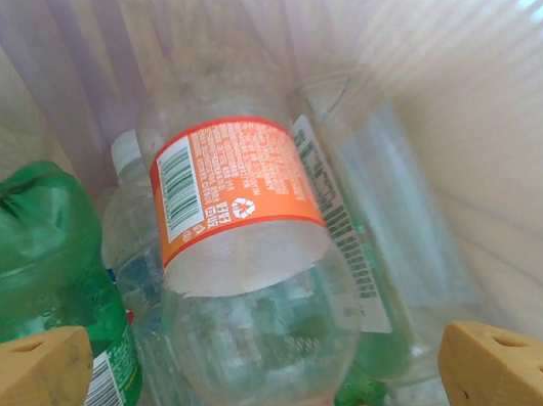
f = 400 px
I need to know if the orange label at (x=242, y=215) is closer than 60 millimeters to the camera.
No.
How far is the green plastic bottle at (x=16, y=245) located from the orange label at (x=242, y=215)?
Between the green plastic bottle at (x=16, y=245) and the orange label at (x=242, y=215), the distance is 75 millimeters.
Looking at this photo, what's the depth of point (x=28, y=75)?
Relative to the camera, point (x=28, y=75) sits at a depth of 133 millimeters.
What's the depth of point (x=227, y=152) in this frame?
The camera is separated from point (x=227, y=152) by 127 millimeters.
